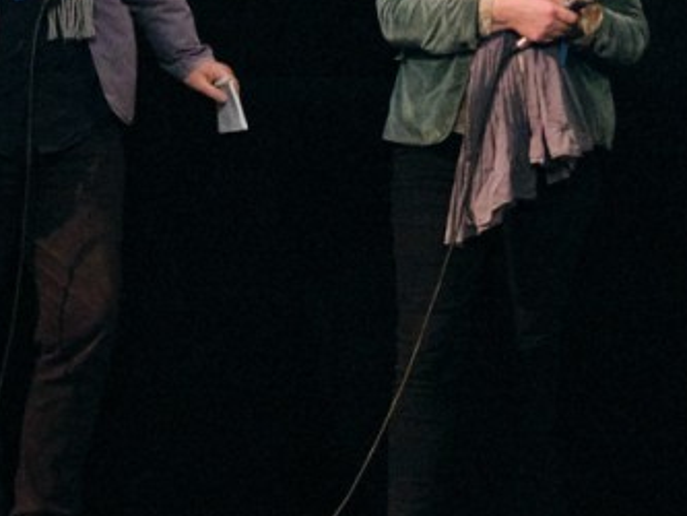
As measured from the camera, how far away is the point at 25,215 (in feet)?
9.64

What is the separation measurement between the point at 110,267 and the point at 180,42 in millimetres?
378

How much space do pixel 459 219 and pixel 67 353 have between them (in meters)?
0.66

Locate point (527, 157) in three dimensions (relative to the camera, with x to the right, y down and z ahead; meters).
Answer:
(0.29, -0.16, 2.92)

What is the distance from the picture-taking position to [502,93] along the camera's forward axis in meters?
2.92

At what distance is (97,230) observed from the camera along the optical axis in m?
2.97

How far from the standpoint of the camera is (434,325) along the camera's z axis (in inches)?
118

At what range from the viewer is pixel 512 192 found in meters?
2.88

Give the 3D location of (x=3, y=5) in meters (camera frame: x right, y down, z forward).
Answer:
(-0.51, -0.38, 2.85)

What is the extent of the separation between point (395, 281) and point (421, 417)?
48 cm

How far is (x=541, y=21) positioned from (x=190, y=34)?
1.92 ft

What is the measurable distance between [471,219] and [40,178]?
677 mm

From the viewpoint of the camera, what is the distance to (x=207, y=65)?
300 centimetres

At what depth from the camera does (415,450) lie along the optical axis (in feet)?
9.85

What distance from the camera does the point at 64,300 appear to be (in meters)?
3.00

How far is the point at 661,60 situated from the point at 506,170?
2.39ft

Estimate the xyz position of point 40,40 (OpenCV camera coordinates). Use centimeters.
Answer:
(-46, -33, 288)

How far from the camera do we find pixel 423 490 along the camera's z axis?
3010mm
